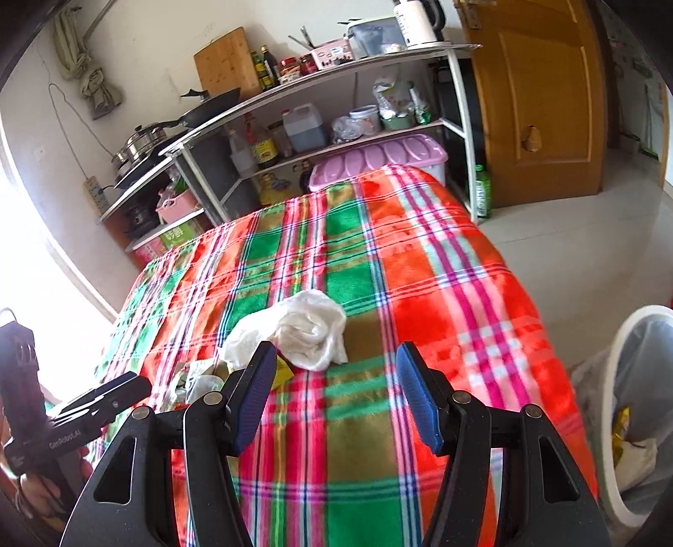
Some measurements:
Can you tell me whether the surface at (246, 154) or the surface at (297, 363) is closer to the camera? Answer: the surface at (297, 363)
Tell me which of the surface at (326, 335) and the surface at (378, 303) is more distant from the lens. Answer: the surface at (378, 303)
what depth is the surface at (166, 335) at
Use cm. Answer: 27.4 cm
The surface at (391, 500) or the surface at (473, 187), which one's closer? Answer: the surface at (391, 500)
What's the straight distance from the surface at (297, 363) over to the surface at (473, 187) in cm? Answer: 97.8 cm
